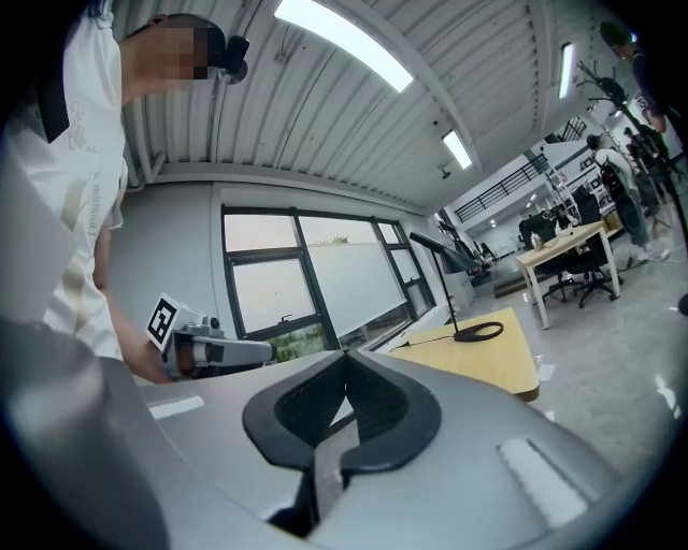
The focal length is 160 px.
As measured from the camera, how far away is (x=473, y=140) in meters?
1.795

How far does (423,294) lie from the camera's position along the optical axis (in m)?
3.330

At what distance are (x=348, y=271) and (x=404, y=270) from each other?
137.9 centimetres

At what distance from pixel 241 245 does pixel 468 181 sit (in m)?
4.824

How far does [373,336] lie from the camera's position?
7.173 feet

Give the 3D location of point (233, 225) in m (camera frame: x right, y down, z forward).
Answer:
(-1.312, -0.530, 1.616)

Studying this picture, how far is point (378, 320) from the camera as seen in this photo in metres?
2.354

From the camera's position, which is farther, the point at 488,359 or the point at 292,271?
the point at 292,271

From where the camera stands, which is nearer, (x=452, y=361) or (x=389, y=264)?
(x=452, y=361)

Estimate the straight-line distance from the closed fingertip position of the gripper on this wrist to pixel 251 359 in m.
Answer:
0.112

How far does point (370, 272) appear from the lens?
2593mm

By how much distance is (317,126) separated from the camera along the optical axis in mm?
1388

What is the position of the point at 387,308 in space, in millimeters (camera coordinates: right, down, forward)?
(638, 605, 2499)

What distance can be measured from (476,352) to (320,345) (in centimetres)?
155.9

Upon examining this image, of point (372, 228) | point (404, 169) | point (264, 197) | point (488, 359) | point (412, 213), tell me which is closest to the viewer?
point (488, 359)

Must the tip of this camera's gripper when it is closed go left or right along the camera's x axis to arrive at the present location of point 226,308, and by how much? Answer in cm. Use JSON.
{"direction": "left", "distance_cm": 93.9}

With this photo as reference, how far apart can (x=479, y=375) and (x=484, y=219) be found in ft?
25.390

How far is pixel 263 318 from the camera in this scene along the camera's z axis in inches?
57.37

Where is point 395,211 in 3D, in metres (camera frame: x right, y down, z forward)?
(1.012, -1.271, 3.257)

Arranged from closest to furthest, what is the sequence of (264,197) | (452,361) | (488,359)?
(488,359) < (452,361) < (264,197)

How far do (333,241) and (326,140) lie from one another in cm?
136.3

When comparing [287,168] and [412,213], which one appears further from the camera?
[412,213]

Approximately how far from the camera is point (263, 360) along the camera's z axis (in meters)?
0.151

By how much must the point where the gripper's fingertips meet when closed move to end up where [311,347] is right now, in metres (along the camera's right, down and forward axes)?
(-0.381, 0.772, 1.517)

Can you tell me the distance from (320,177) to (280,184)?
63.9cm

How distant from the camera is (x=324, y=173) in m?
2.086

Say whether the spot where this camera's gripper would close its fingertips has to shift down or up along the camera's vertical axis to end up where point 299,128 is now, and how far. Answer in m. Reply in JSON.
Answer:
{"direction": "up", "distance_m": 1.554}
